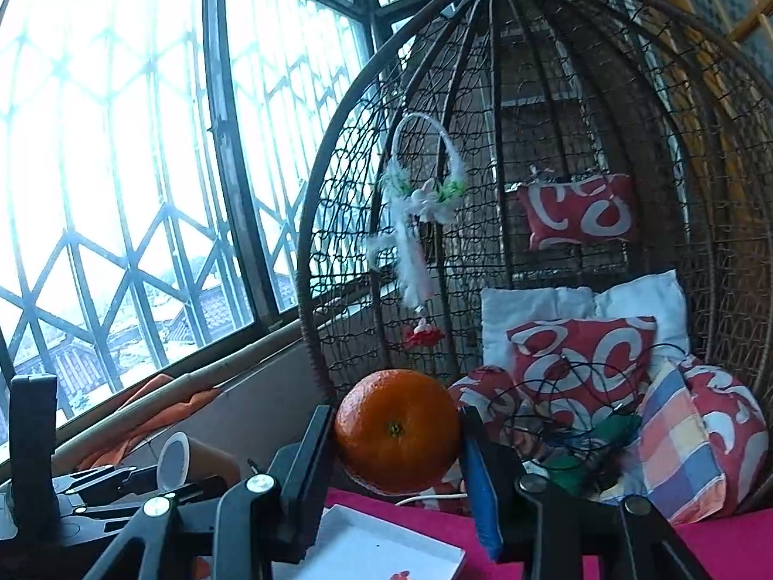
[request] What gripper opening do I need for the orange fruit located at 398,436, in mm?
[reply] Best guess: 37 mm.
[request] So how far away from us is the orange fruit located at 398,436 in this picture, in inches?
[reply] Roughly 3.9 in from the viewpoint.
